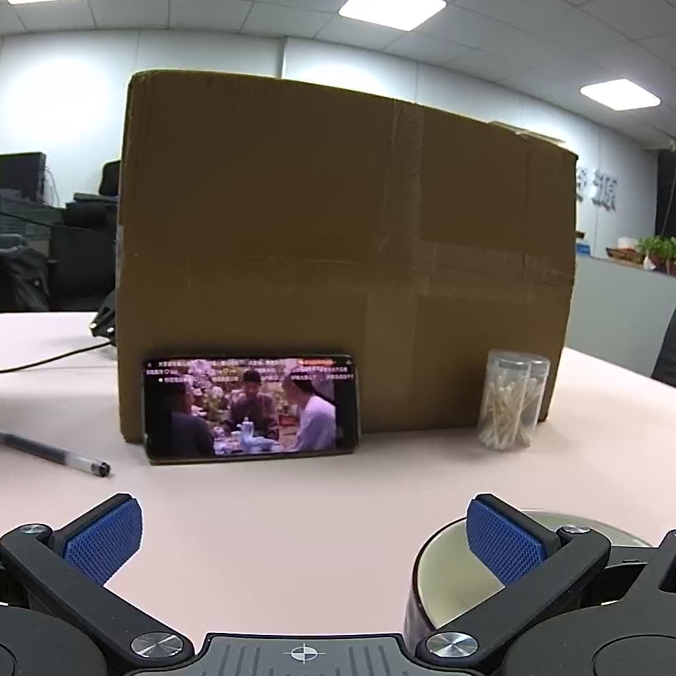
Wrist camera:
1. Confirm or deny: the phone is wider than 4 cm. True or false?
true
